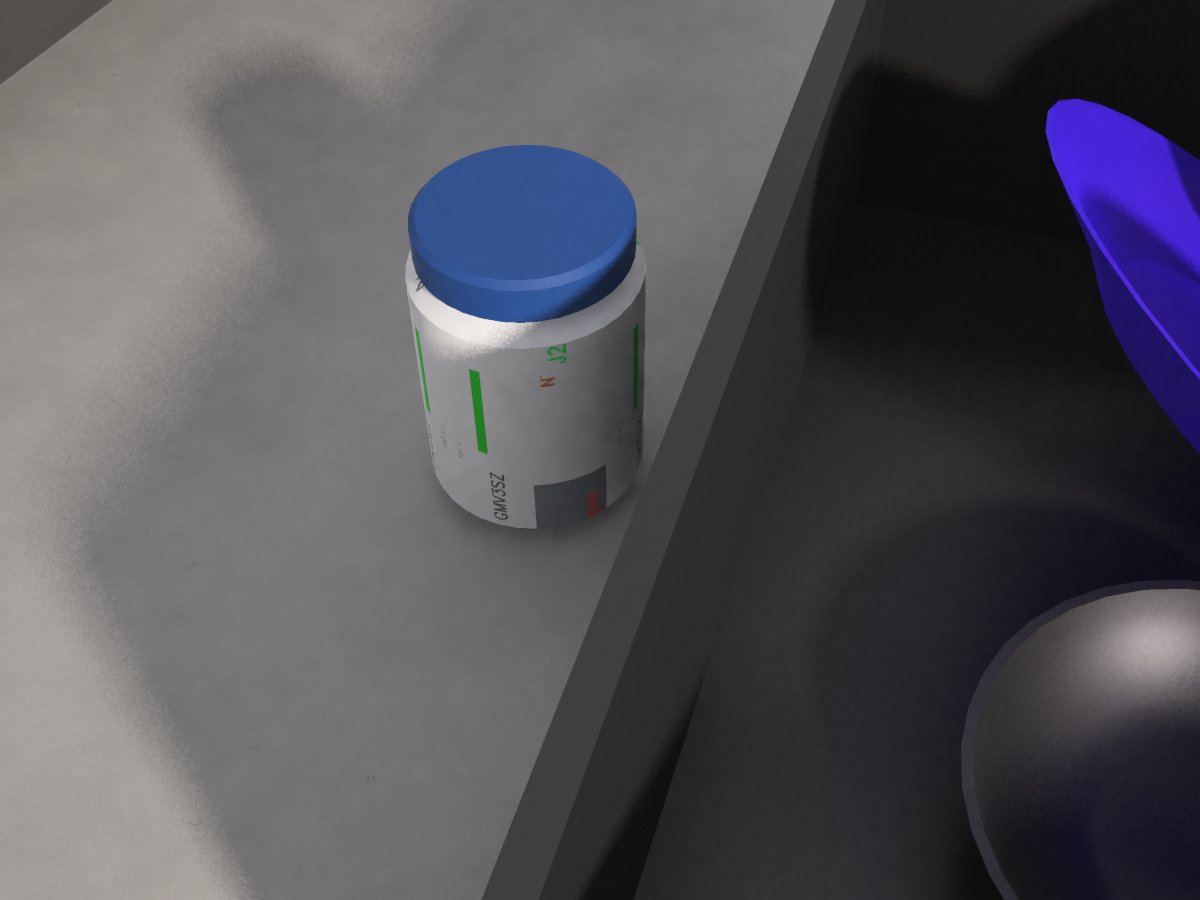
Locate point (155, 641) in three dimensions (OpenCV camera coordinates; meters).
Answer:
(-0.130, 0.056, 0.420)

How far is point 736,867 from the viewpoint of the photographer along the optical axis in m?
0.367

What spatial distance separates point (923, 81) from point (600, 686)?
314mm

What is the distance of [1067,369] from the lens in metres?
0.486

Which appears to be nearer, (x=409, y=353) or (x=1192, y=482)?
(x=1192, y=482)

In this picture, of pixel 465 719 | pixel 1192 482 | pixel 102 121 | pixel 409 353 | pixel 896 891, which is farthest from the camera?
pixel 102 121

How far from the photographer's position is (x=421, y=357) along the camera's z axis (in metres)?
0.411

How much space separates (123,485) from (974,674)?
0.887 feet

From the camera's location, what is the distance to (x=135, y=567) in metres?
0.438

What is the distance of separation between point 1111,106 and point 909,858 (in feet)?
0.883

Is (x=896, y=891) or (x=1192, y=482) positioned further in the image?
(x=1192, y=482)

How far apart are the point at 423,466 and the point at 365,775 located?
4.42 inches

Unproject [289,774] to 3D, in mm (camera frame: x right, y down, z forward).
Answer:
(-85, 88, 390)

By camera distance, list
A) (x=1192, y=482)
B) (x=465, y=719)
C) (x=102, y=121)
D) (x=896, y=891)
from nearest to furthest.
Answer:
(x=896, y=891) < (x=465, y=719) < (x=1192, y=482) < (x=102, y=121)

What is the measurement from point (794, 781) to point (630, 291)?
140 millimetres

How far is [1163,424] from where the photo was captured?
0.469m

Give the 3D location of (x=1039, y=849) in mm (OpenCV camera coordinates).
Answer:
(111, 100, 360)

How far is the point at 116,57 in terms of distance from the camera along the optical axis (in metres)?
0.628

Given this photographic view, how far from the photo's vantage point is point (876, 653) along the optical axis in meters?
0.410

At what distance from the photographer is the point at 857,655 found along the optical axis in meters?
0.410

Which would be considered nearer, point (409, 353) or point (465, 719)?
point (465, 719)

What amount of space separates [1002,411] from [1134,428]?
0.042m

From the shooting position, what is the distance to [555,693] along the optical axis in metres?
0.406
